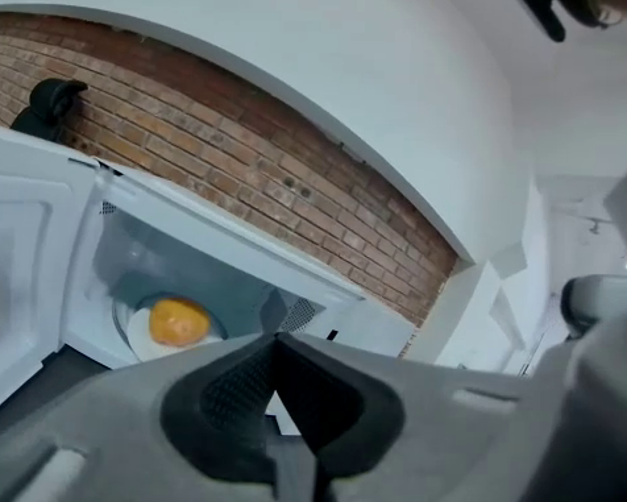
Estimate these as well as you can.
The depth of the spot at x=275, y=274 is 21.6 centimeters.
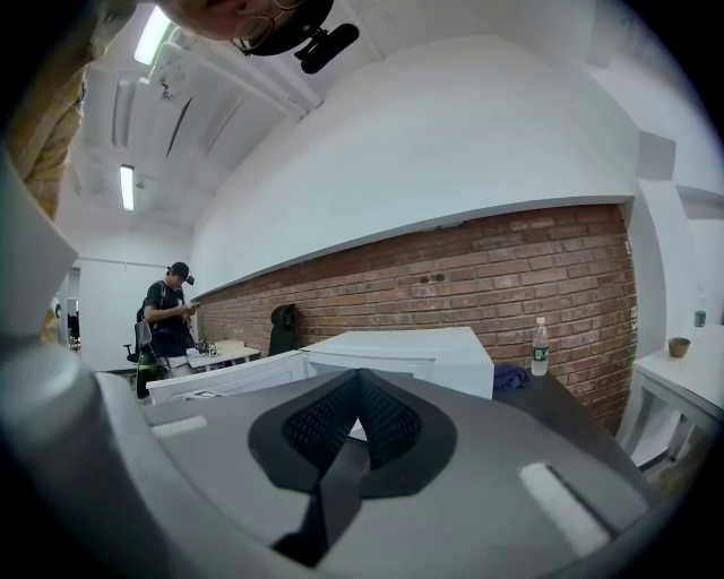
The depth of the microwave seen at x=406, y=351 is 36.0 centimeters.
